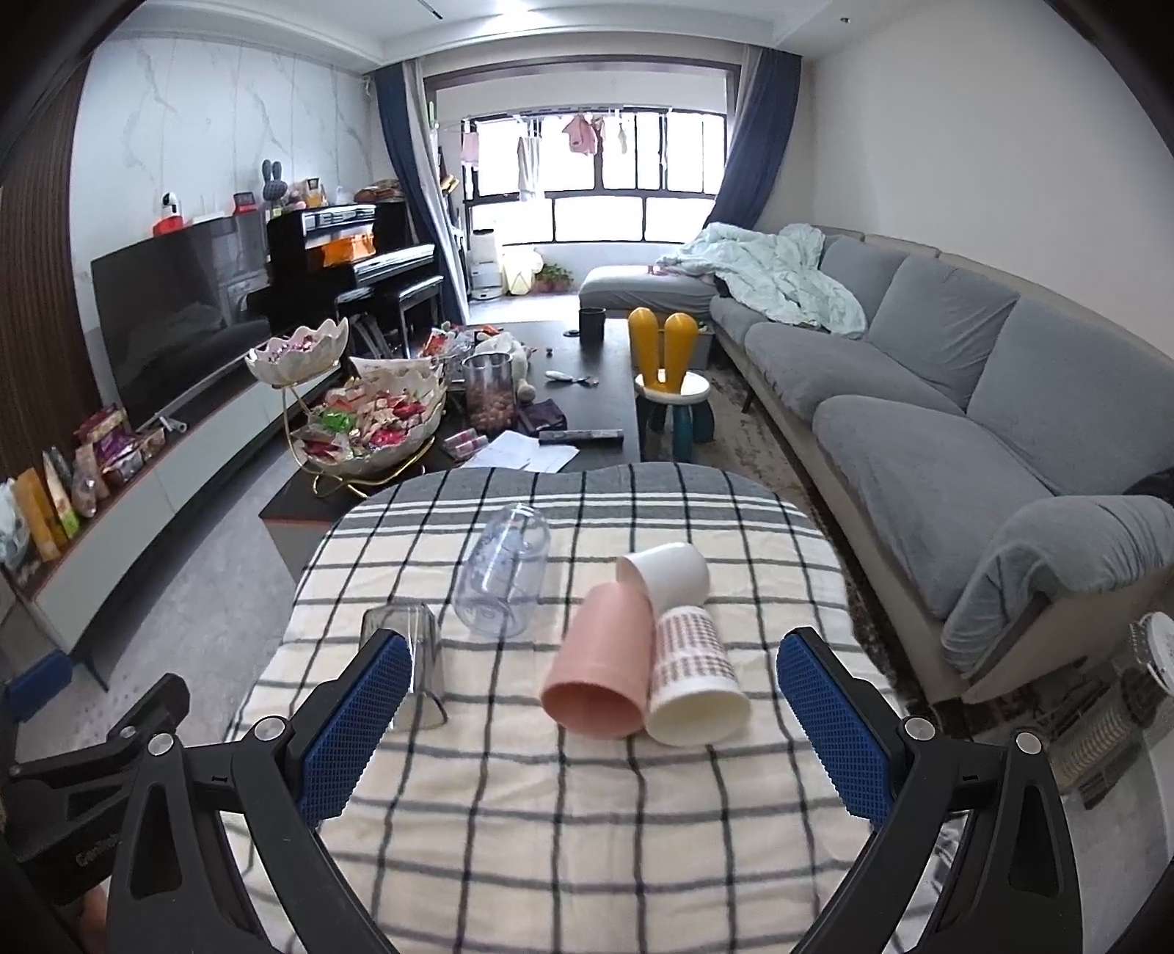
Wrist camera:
Not the length, the width: how wide is the pink cup at pixel 617,674? about 6.3 cm
The checked cloth and the white paper cup at pixel 674,571: which is further from the camera? the white paper cup
